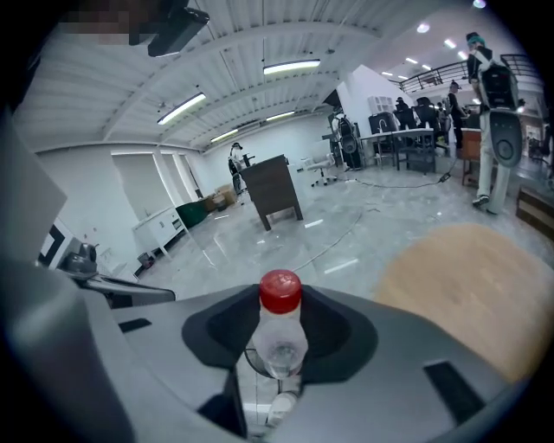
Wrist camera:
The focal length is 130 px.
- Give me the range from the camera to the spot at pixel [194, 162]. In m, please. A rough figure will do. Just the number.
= 4.6
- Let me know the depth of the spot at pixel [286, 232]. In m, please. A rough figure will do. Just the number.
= 1.4
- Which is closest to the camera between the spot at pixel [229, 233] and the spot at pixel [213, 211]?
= spot at pixel [229, 233]
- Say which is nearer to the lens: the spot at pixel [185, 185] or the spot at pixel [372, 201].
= spot at pixel [372, 201]
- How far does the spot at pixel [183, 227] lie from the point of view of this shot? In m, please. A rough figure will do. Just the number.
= 2.7
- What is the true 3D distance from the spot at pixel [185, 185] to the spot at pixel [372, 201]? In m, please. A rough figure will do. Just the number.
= 5.3
